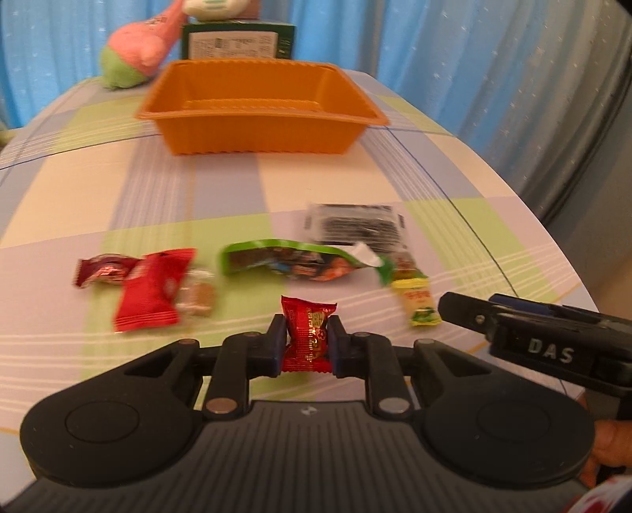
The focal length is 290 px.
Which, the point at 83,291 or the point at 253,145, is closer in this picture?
the point at 83,291

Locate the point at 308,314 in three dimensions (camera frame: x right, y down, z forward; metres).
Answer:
(0.000, 0.031, 0.139)

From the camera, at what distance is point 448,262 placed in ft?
0.83

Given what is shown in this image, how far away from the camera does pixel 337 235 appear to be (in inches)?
9.01

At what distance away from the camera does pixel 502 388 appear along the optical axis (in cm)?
5.8

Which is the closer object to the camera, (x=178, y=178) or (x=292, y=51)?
(x=178, y=178)

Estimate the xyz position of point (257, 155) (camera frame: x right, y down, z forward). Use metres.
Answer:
(-0.058, -0.107, 0.319)

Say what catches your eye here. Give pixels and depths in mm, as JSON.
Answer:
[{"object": "small red snack packet", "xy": [308, 339], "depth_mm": 131}, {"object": "worktop", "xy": [71, 197], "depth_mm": 232}, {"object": "orange tray", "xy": [257, 134], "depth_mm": 293}]

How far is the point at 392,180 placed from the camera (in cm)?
33.0

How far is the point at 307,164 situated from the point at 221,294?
0.19 m

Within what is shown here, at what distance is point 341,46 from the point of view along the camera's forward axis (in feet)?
2.35

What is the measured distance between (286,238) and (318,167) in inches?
4.67

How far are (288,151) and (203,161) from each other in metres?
0.10

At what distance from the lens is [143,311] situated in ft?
0.51

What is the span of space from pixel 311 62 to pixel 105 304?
0.44 m

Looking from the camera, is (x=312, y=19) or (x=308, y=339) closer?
(x=308, y=339)

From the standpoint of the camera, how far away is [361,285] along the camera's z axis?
0.22 metres

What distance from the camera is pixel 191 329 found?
0.17 metres
